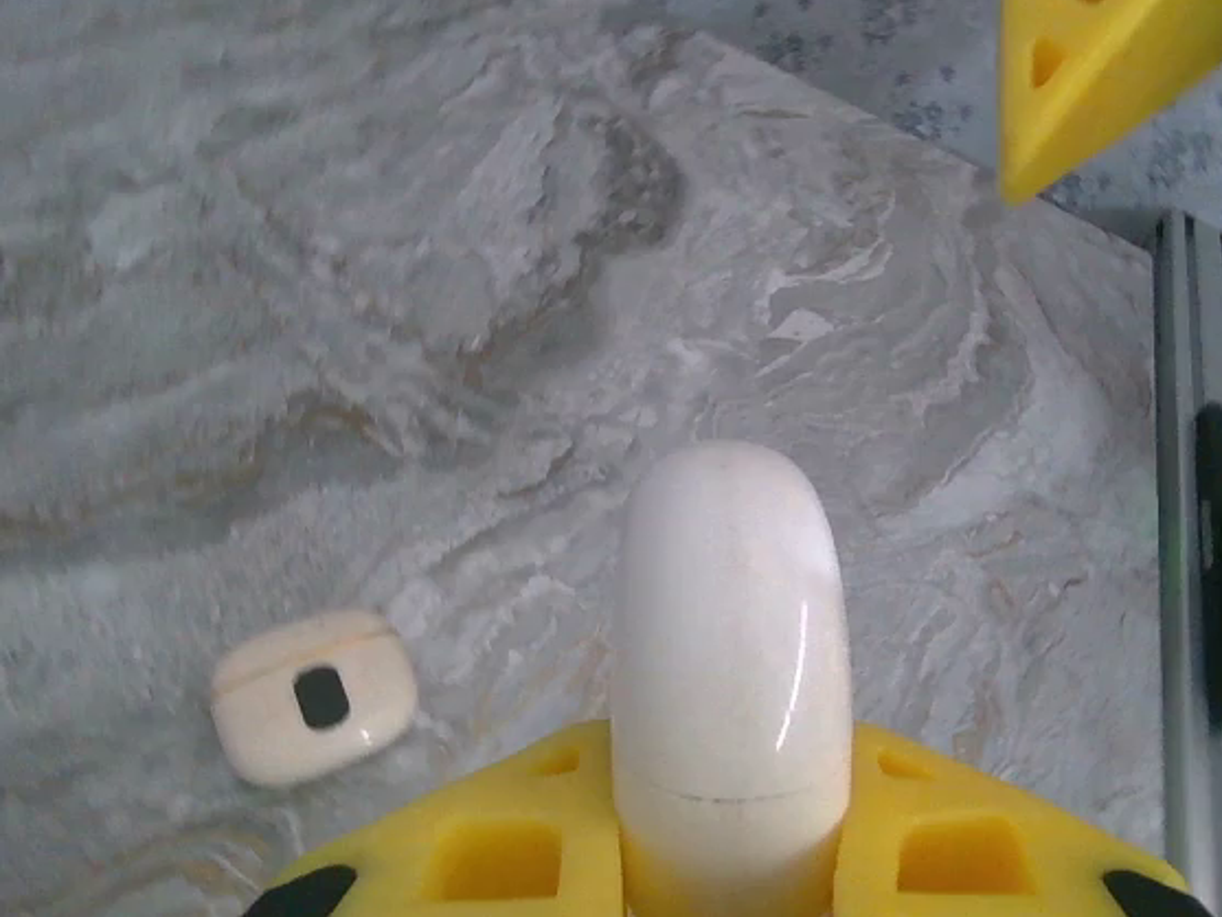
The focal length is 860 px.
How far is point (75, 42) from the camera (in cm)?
39.1
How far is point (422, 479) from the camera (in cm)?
31.9
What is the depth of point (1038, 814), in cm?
6.9
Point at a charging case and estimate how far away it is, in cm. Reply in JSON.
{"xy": [314, 700], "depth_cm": 24.0}
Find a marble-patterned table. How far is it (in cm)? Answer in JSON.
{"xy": [330, 259], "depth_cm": 36.4}
